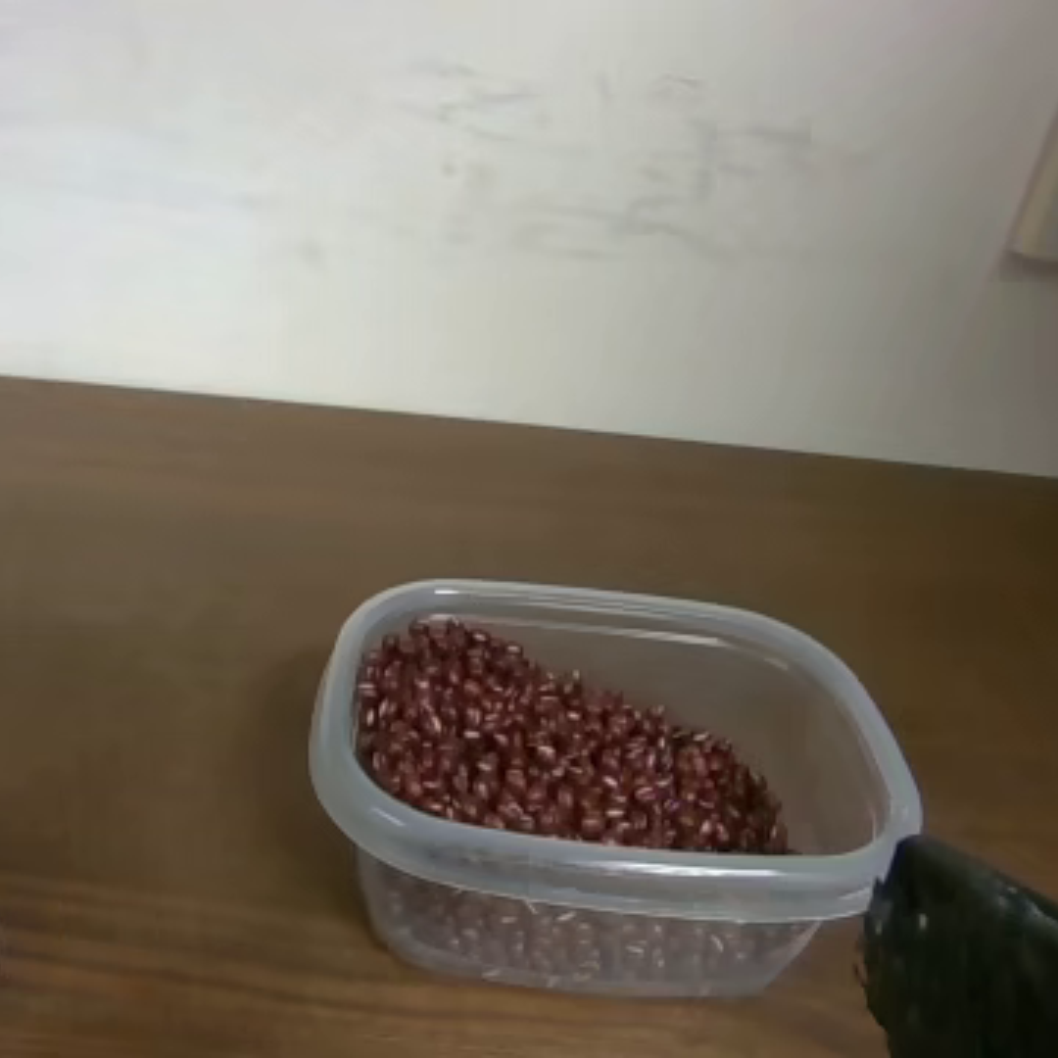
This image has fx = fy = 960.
| estimated width of the container at (515, 909) | 6.1 inches |
| distance from camera to the container at (515, 909) | 9.6 inches |
